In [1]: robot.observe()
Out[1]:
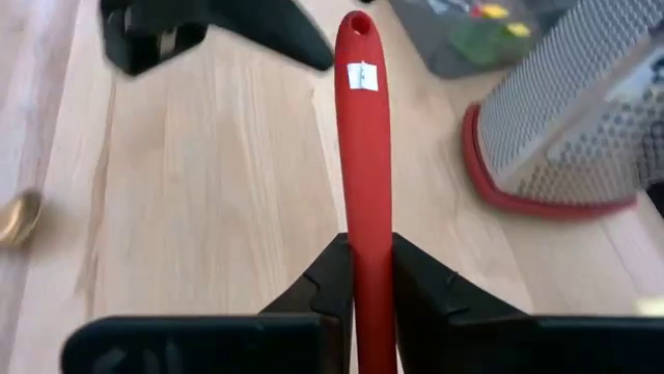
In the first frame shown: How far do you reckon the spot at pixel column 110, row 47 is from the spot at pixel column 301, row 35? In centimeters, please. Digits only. 9.3
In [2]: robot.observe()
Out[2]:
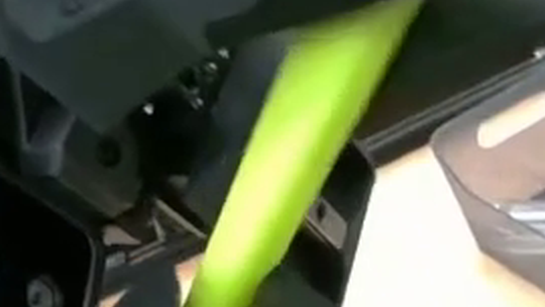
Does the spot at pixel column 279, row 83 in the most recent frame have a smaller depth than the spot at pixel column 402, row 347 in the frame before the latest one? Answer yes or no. No.
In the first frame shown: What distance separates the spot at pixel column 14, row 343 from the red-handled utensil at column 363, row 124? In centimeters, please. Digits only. 29.1
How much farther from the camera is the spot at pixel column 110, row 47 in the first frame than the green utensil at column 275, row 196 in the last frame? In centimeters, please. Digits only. 5.5
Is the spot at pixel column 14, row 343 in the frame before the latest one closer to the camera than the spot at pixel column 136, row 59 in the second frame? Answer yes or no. No.
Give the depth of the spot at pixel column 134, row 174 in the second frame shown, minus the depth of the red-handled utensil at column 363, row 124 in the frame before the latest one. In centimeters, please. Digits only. 2.9
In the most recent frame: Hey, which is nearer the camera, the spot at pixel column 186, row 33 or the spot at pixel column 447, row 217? spot at pixel column 186, row 33
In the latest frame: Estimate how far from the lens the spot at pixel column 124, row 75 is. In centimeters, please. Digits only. 10.4
